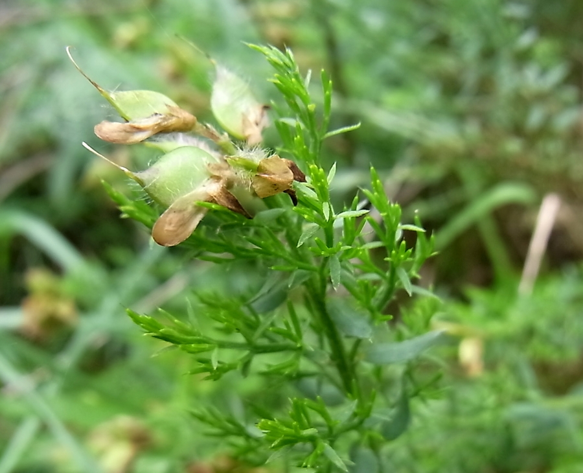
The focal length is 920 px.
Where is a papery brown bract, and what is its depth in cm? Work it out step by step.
Location: (146, 127)
Edges: (96, 135), (195, 118)
Size in pixels = sqrt((195 - 96)^2 + (135 - 118)^2) = 100 px
Real size ≈ 1.1 cm
Depth = focal length * real size / size in pixels = 920 * 1.1 / 100 = 10.1 cm
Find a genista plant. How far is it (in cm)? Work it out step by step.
Location: (302, 262)
Edges: (218, 68), (374, 470)
Size in pixels = sqrt((374 - 218)^2 + (470 - 68)^2) = 431 px
Real size ≈ 5.2 cm
Depth = focal length * real size / size in pixels = 920 * 5.2 / 431 = 11.1 cm
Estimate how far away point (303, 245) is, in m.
0.111
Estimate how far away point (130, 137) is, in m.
0.100
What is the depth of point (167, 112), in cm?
10.3
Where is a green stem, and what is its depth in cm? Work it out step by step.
Location: (332, 335)
Edges: (313, 278), (353, 397)
Size in pixels = sqrt((353 - 313)^2 + (397 - 278)^2) = 126 px
Real size ≈ 1.6 cm
Depth = focal length * real size / size in pixels = 920 * 1.6 / 126 = 11.7 cm
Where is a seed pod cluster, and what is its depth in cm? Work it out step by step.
Location: (199, 153)
Edges: (67, 52), (294, 192)
Size in pixels = sqrt((294 - 67)^2 + (192 - 52)^2) = 267 px
Real size ≈ 2.9 cm
Depth = focal length * real size / size in pixels = 920 * 2.9 / 267 = 10.0 cm
